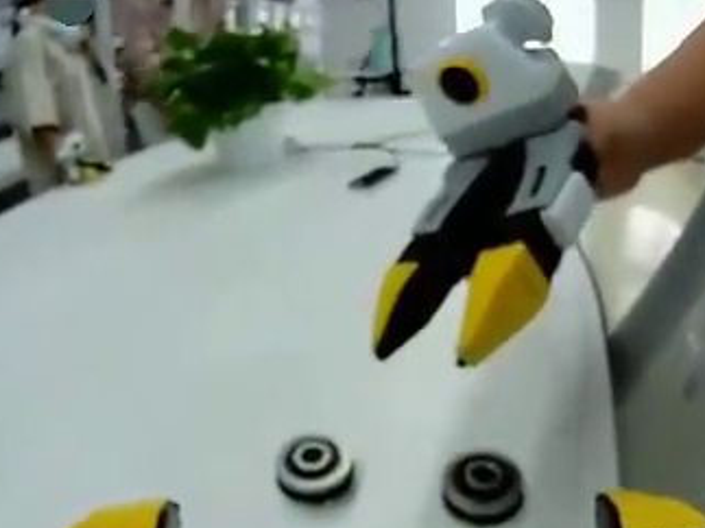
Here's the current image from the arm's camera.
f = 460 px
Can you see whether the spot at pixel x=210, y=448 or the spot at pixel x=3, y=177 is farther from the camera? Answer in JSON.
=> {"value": "spot at pixel x=3, y=177"}
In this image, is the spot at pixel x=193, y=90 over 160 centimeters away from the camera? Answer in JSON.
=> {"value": false}
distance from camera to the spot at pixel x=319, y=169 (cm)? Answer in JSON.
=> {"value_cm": 85}
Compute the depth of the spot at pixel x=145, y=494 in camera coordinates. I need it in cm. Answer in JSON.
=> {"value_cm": 23}
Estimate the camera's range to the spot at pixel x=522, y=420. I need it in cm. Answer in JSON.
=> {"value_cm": 27}
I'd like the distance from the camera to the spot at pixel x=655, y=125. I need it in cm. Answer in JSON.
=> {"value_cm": 24}
